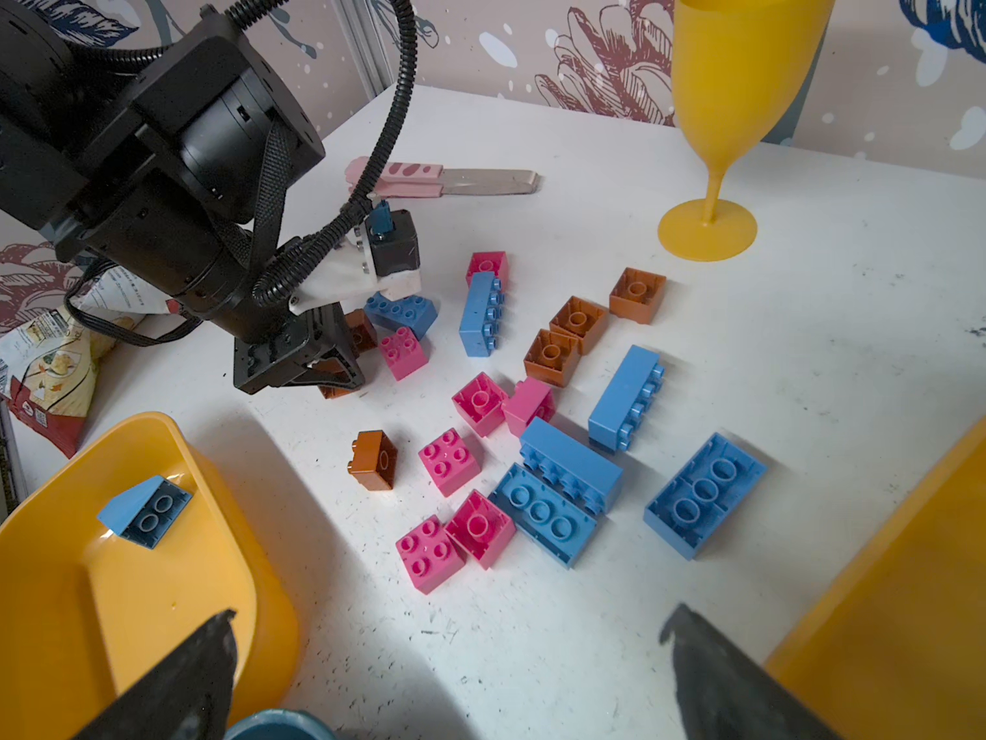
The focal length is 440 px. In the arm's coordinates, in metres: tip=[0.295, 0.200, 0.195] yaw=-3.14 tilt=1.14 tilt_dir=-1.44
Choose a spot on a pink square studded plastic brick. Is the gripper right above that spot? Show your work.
Pink square studded plastic brick: pixel (446, 457)
Spot straight below the gripper: (541, 698)
Error right in the picture ~ -0.047 m
Error up in the picture ~ 0.132 m
Picture right, in the arm's axes = (cos(yaw), sin(yaw)) = (cos(-3.14), sin(-3.14)) = (-1.000, -0.002)
Picture up, in the arm's axes = (-sin(yaw), cos(yaw)) = (0.002, -1.000)
Move = error right * picture right + error up * picture up = -0.047 * (-1.000, -0.002) + 0.132 * (0.002, -1.000) = (0.047, -0.132) m
New position = tip + move = (0.295, 0.200) + (0.047, -0.132) = (0.342, 0.068) m
Length of the move = sqrt(0.047**2 + (-0.132)**2) = 0.140 m
Lined up (within 0.02 m)? 0.140 >= 0.02, so no
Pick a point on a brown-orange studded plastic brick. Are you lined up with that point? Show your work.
Brown-orange studded plastic brick: pixel (637, 294)
Spot straight below the gripper: (541, 698)
Error right in the picture ~ 0.108 m
Error up in the picture ~ 0.244 m
Picture right, in the arm's axes = (cos(yaw), sin(yaw)) = (cos(-3.14), sin(-3.14)) = (-1.000, -0.002)
Picture up, in the arm's axes = (-sin(yaw), cos(yaw)) = (0.002, -1.000)
Move = error right * picture right + error up * picture up = 0.108 * (-1.000, -0.002) + 0.244 * (0.002, -1.000) = (-0.108, -0.244) m
New position = tip + move = (0.295, 0.200) + (-0.108, -0.244) = (0.187, -0.044) m
Length of the move = sqrt((-0.108)**2 + (-0.244)**2) = 0.267 m
Lined up (within 0.02 m)? 0.267 >= 0.02, so no
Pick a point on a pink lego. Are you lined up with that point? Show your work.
Pink lego: pixel (428, 551)
Spot straight below the gripper: (541, 698)
Error right in the picture ~ -0.059 m
Error up in the picture ~ 0.073 m
Picture right, in the arm's axes = (cos(yaw), sin(yaw)) = (cos(-3.14), sin(-3.14)) = (-1.000, -0.002)
Picture up, in the arm's axes = (-sin(yaw), cos(yaw)) = (0.002, -1.000)
Move = error right * picture right + error up * picture up = -0.059 * (-1.000, -0.002) + 0.073 * (0.002, -1.000) = (0.059, -0.073) m
New position = tip + move = (0.295, 0.200) + (0.059, -0.073) = (0.354, 0.127) m
Length of the move = sqrt(0.059**2 + (-0.073)**2) = 0.094 m
Lined up (within 0.02 m)? 0.094 >= 0.02, so no
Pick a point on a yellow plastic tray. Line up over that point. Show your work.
Yellow plastic tray: pixel (86, 606)
Spot straight below the gripper: (541, 698)
Error right in the picture ~ -0.345 m
Error up in the picture ~ 0.065 m
Picture right, in the arm's axes = (cos(yaw), sin(yaw)) = (cos(-3.14), sin(-3.14)) = (-1.000, -0.002)
Picture up, in the arm's axes = (-sin(yaw), cos(yaw)) = (0.002, -1.000)
Move = error right * picture right + error up * picture up = -0.345 * (-1.000, -0.002) + 0.065 * (0.002, -1.000) = (0.345, -0.064) m
New position = tip + move = (0.295, 0.200) + (0.345, -0.064) = (0.640, 0.136) m
Length of the move = sqrt(0.345**2 + (-0.064)**2) = 0.351 m
Lined up before the move (within 0.02 m)? 0.351 >= 0.02, so no
